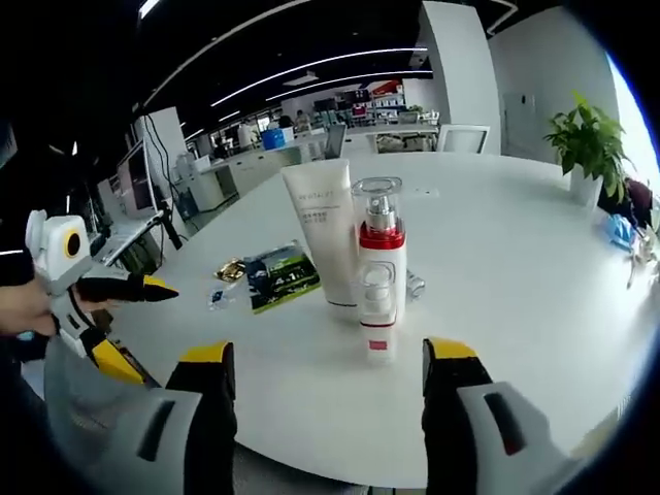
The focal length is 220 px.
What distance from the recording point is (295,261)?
0.38 meters

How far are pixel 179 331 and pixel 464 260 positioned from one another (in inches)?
18.93

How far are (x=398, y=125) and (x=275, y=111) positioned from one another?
347.9 cm

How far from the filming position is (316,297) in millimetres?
304

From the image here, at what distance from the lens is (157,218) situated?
1.647 ft

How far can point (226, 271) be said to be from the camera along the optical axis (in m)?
0.41

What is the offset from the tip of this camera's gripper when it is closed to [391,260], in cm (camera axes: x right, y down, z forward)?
(4.1, -4.5, 4.4)

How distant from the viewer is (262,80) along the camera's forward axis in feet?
11.95

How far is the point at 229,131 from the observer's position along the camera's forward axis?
14.356 ft

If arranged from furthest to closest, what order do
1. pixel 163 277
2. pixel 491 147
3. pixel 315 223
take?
pixel 491 147 > pixel 163 277 > pixel 315 223

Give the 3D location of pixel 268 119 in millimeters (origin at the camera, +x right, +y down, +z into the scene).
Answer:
(-1494, -3250, 4681)

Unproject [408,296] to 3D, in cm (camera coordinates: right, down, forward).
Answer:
(10.6, 6.5, 26.6)

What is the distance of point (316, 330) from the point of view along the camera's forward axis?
0.26m

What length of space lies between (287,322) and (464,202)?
0.47m

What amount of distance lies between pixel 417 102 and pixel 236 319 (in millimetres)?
5505

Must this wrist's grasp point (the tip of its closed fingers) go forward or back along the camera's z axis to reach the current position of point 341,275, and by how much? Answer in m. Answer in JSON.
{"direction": "forward", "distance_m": 0.088}

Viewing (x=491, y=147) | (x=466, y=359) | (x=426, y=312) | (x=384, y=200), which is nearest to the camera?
(x=466, y=359)

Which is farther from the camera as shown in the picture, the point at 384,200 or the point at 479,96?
the point at 479,96

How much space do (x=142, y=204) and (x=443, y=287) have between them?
32.50 inches

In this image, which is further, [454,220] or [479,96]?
[479,96]

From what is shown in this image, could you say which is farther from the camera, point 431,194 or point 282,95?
point 282,95

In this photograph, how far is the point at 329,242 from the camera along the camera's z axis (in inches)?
7.76

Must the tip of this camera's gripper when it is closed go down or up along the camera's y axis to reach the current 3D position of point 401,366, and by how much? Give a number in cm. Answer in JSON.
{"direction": "down", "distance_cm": 6.8}

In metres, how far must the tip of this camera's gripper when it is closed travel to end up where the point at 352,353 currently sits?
0.11

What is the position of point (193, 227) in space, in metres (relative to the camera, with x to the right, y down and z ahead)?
(-2.043, -0.303, 2.853)

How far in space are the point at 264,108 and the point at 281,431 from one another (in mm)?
5946

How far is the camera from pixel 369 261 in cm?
17.9
